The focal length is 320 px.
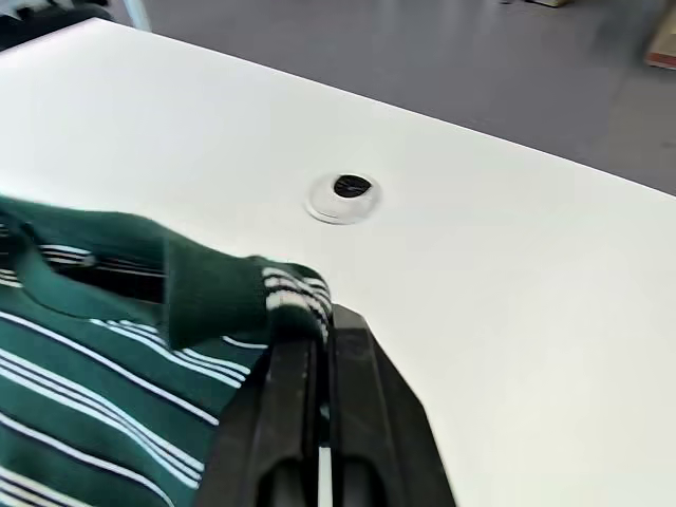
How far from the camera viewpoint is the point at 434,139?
31.0 centimetres

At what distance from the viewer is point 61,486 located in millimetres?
147

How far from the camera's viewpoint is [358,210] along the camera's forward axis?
265 mm

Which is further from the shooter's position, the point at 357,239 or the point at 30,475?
the point at 357,239

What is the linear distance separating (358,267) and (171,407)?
141 mm

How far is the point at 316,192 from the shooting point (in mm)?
280

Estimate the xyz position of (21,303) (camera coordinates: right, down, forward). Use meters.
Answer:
(-0.205, 0.017, 0.207)

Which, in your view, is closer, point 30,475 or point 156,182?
point 30,475

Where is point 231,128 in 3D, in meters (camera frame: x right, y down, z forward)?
(-0.111, -0.161, 0.346)

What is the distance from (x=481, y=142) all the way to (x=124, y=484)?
0.36 meters

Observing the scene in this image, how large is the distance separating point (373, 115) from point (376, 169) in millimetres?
86

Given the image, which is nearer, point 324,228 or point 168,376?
point 168,376

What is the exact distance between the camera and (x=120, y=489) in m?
0.14

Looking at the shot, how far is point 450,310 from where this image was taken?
0.21 m

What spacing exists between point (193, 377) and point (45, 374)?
8.9 centimetres

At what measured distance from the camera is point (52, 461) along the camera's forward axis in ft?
0.49

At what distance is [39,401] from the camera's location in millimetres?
166

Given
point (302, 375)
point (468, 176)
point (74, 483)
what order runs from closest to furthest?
point (302, 375) → point (74, 483) → point (468, 176)

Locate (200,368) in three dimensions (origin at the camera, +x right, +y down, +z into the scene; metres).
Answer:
(-0.068, 0.046, 0.163)

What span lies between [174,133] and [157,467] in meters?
0.33

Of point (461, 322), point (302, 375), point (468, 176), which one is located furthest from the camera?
point (468, 176)

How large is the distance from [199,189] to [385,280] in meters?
0.19

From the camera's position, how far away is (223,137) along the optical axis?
33.6cm
